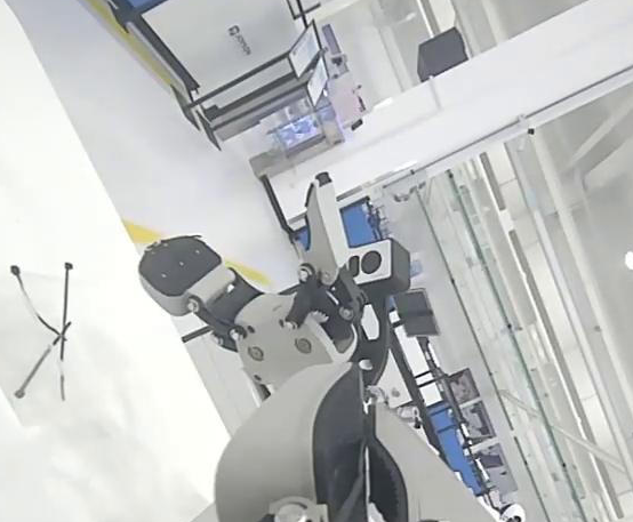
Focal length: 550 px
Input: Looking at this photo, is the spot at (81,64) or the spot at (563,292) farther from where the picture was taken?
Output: The spot at (563,292)
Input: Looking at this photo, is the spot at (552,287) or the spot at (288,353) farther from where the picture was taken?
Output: The spot at (552,287)
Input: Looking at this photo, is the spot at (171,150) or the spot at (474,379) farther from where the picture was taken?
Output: The spot at (474,379)
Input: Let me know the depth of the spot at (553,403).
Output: 420 cm
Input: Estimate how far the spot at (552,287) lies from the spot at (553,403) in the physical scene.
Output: 102 cm
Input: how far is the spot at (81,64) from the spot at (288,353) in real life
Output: 242 cm
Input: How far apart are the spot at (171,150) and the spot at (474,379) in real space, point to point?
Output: 307 cm
